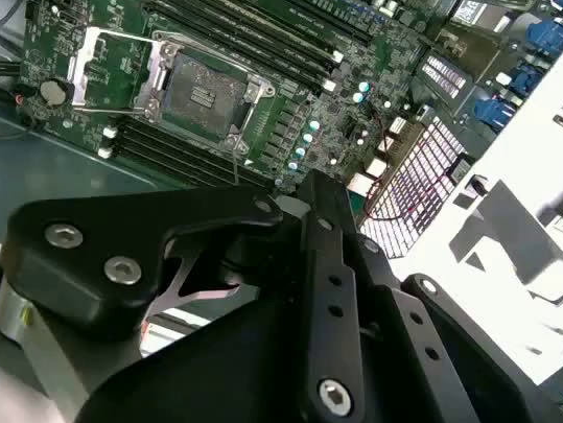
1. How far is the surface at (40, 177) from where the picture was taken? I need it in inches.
12.7in
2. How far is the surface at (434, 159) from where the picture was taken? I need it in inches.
10.8in
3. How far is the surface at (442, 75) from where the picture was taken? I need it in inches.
10.6in
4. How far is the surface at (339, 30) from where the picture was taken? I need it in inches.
12.3in
